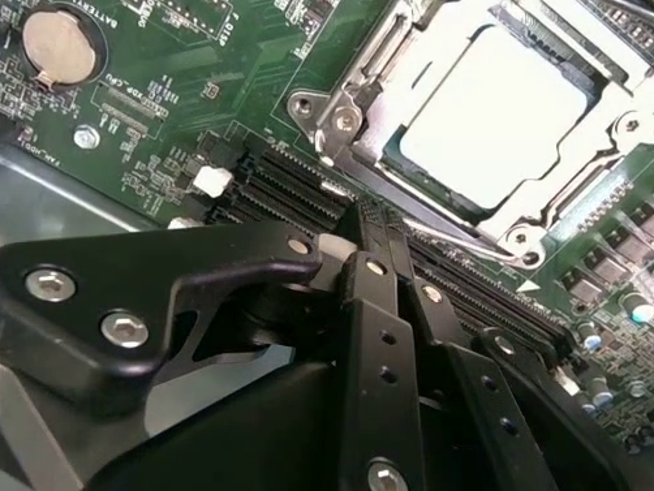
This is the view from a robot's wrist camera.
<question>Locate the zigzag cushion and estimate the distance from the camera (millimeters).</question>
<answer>Zigzag cushion not visible.</answer>
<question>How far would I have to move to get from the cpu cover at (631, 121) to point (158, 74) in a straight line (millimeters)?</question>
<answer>~139 mm.</answer>
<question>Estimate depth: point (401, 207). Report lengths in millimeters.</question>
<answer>~172 mm.</answer>
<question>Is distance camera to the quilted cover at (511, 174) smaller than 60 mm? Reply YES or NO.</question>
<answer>Quilted cover not found.</answer>
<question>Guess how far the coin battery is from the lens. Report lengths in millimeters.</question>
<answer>~145 mm.</answer>
